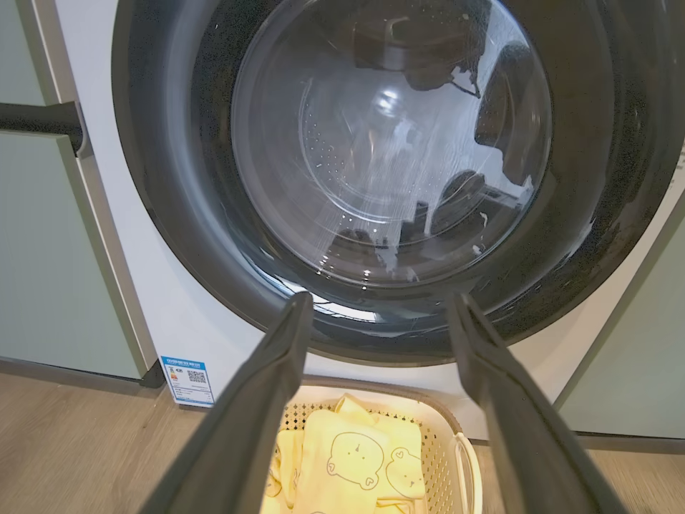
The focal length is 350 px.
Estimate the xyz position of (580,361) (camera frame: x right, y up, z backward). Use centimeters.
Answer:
(31.2, -13.8, -42.8)

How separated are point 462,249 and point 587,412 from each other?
359mm

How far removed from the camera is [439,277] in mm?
377

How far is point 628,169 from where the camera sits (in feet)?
0.842

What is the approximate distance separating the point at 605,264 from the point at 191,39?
1.331ft

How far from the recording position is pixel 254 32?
0.293 meters

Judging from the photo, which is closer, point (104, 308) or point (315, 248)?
point (315, 248)

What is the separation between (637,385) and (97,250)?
2.391ft

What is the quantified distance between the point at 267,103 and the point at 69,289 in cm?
37.6

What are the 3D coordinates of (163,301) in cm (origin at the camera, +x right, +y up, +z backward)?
(-22.7, -5.6, -47.1)

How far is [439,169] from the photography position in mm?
342

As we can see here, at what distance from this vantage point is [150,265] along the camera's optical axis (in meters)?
0.440

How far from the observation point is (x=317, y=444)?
468mm

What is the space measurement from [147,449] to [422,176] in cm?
58.9

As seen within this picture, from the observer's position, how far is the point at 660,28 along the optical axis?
205 mm

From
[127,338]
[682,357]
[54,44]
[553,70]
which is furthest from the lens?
[127,338]

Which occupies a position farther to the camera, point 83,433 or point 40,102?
point 83,433

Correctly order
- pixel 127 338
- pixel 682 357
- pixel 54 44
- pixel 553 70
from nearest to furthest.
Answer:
pixel 553 70 → pixel 54 44 → pixel 682 357 → pixel 127 338

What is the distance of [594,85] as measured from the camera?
0.796 feet

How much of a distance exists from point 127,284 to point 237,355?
0.558ft

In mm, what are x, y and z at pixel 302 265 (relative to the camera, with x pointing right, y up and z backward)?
(-45, -10, -402)

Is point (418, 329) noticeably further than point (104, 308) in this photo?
No

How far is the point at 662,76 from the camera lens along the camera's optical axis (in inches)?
8.57
